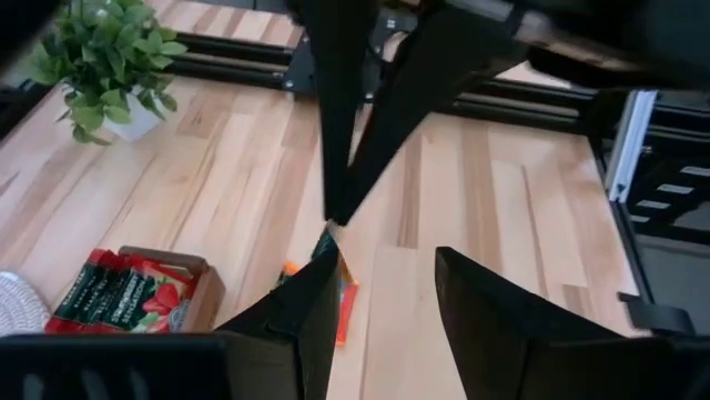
[request] What's the distance to the point at (469, 45) from the camera position in inches? No need to be exact. Don't use digits.
[reply] Four inches.
[request] the point at (630, 272) further from lens than the point at (51, 272)
[reply] Yes.
[request] Tell me the distance between the point at (398, 190) and the point at (486, 216). Measure in inches. No need to be exact. Don't use digits.
[reply] Four inches.
[request] depth from camera for the point at (16, 241)
Measure in inches. No need to be exact. Don't use digits.
[reply] Fourteen inches.
[request] What's the camera's distance to the point at (486, 216) in inches? No need to be exact. Don't use digits.
[reply] Sixteen inches.
